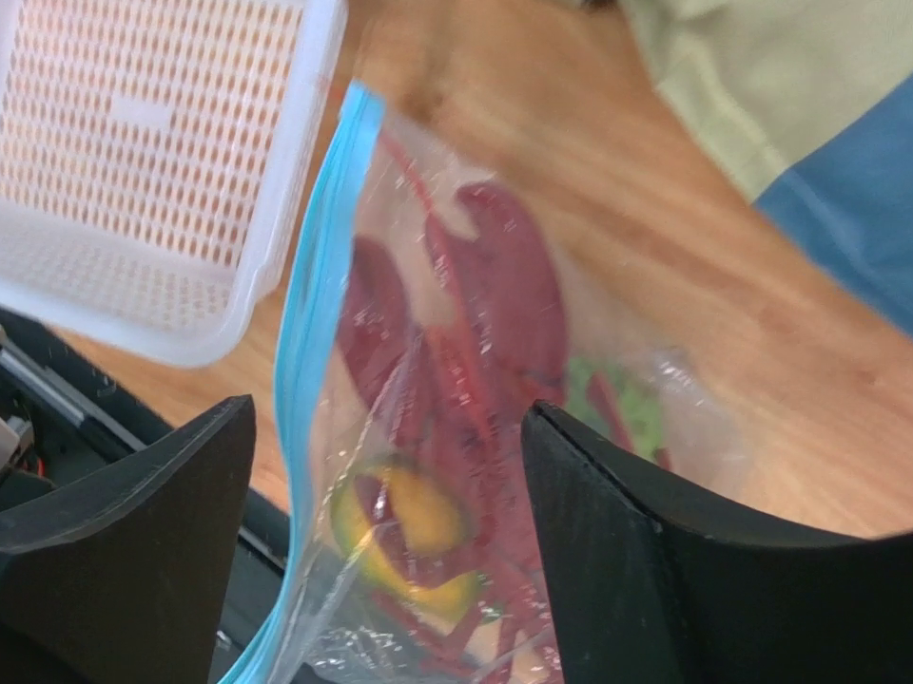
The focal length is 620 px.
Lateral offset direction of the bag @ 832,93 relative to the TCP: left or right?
I'm going with right.
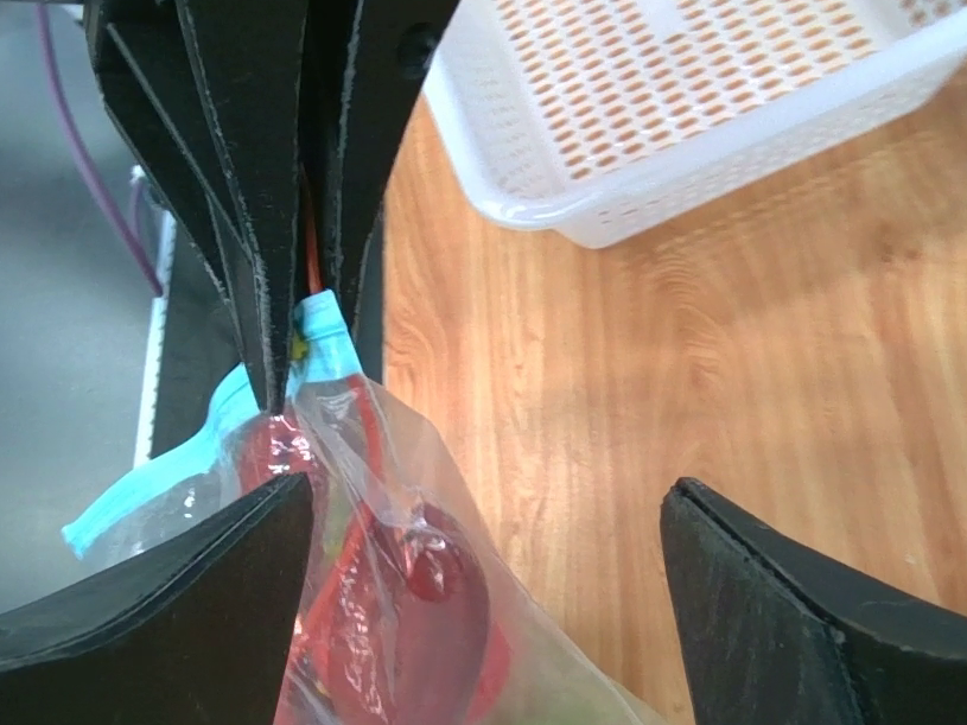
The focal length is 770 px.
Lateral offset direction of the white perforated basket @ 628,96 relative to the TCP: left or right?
I'm going with right.
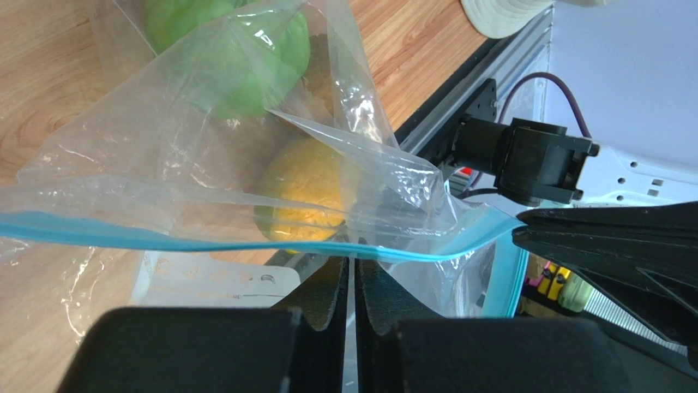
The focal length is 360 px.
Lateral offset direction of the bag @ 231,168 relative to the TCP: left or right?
I'm going with left.
